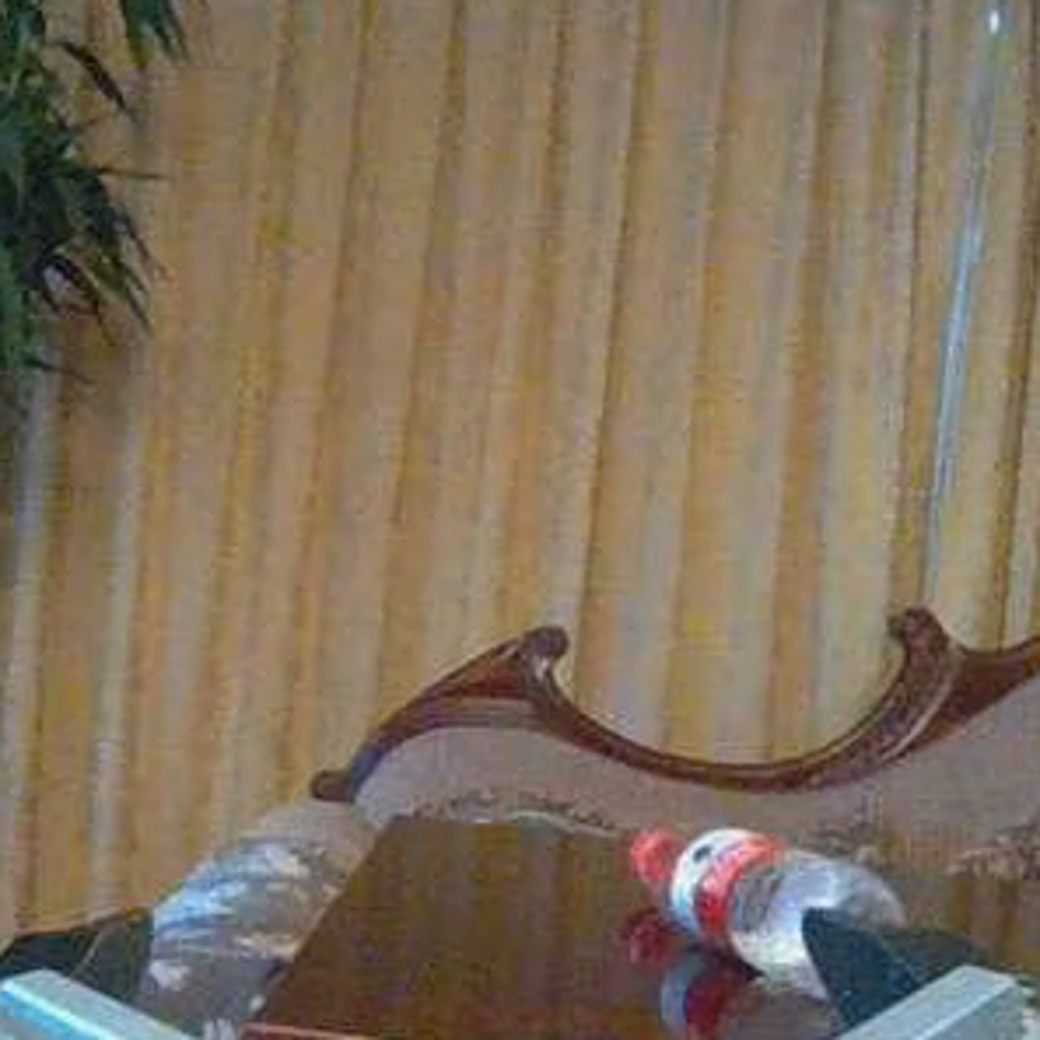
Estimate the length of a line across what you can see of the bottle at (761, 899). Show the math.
Real span ≈ 5.9 cm
Opposite edges: (743, 960), (778, 842)
Apparent span = sqrt((778 - 743)^2 + (960 - 842)^2) = 123 px
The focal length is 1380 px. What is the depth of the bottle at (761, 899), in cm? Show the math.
Depth = focal length * real span / apparent span = 1380 * 5.9 / 123 = 66.2 cm
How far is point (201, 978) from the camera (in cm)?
126.2
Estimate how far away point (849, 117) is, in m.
2.540
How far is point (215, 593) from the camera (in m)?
2.689
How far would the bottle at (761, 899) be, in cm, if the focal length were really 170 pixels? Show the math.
Depth = focal length * real span / apparent span = 170 * 5.9 / 123 = 8.2 cm
